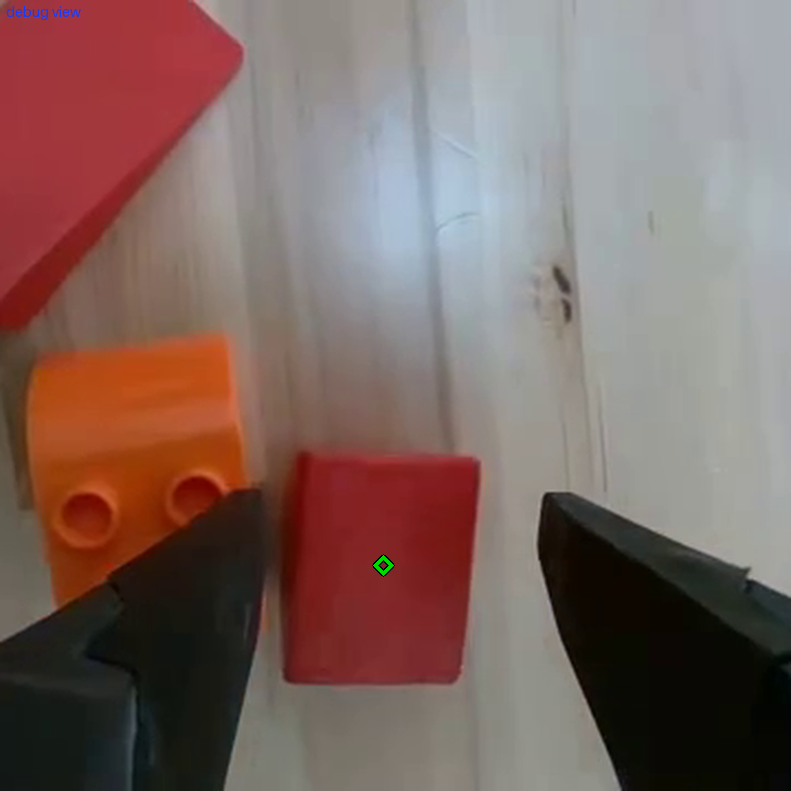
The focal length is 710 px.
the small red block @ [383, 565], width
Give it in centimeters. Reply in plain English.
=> The breadth of the small red block @ [383, 565] is about 2.9 cm.
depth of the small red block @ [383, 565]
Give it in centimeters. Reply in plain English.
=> The depth of the small red block @ [383, 565] is 10.9 cm.
